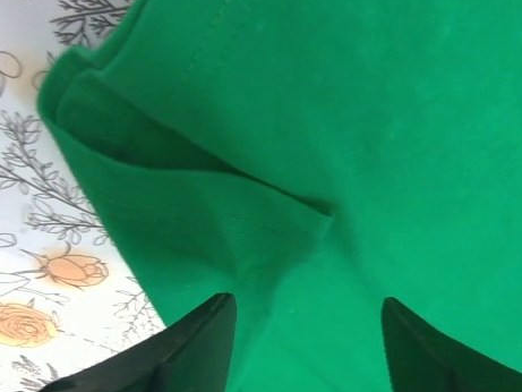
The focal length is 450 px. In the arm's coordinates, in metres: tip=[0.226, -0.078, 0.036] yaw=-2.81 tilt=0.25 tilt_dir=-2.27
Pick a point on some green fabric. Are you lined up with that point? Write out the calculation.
Green fabric: at (313, 147)
Spot straight below the gripper: (293, 268)
Offset right in the image ≈ 0.008 m
Offset up in the image ≈ 0.047 m
Image right, in the arm's axes = (cos(yaw), sin(yaw)) = (cos(-2.81), sin(-2.81)) = (-0.946, -0.326)
Image up, in the arm's axes = (-sin(yaw), cos(yaw)) = (0.326, -0.946)
Move = offset right × image right + offset up × image up = 0.008 × (-0.946, -0.326) + 0.047 × (0.326, -0.946) = (0.008, -0.047) m
Target = tip + move = (0.226, -0.078) + (0.008, -0.047) = (0.234, -0.125) m
Length of the move = √(0.008² + (-0.047)²) = 0.048 m
Lined up (within 0.02 m)? 0.048 ≥ 0.02, so no
